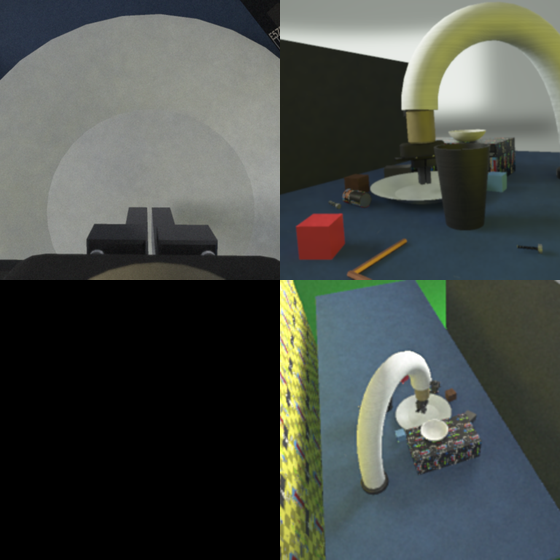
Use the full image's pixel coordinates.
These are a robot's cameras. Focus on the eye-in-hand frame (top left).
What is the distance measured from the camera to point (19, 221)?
0.467ft

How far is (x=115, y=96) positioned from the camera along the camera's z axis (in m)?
0.139

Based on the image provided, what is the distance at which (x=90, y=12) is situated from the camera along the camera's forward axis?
0.472 ft

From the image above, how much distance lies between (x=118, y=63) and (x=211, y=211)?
10.0cm

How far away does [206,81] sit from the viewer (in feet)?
0.441

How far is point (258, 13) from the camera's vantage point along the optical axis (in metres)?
0.136

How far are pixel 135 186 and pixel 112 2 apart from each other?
4.21 inches

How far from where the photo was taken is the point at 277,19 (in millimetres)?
128

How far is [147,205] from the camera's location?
0.147m

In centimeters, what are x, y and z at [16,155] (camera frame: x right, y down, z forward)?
(-6.7, 0.8, 13.7)

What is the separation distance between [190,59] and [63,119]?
0.076 meters

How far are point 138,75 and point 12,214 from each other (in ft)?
0.344

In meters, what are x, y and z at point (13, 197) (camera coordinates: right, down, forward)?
(-0.071, 0.032, 0.140)

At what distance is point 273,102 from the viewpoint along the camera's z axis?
13.1 cm
